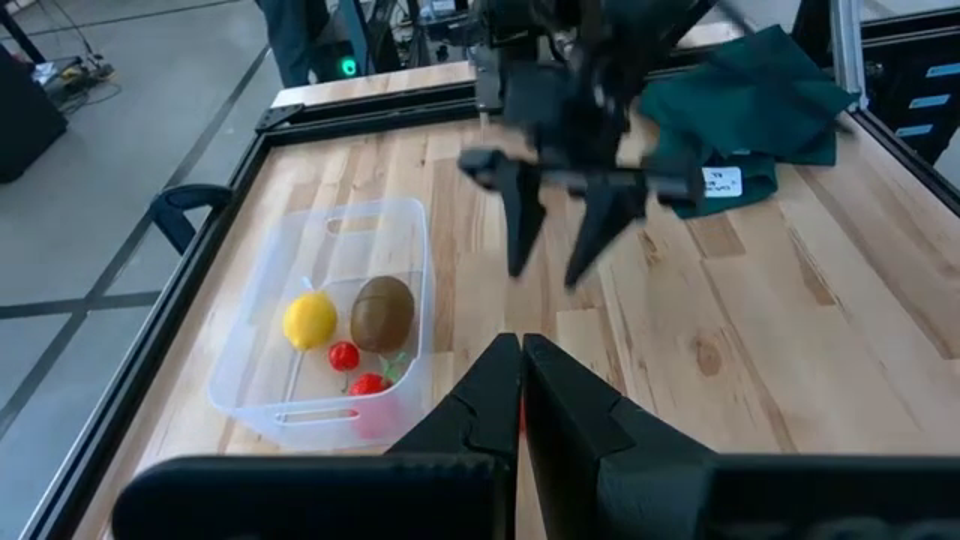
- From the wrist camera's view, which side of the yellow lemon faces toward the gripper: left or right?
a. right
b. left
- a
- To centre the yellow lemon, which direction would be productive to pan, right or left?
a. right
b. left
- b
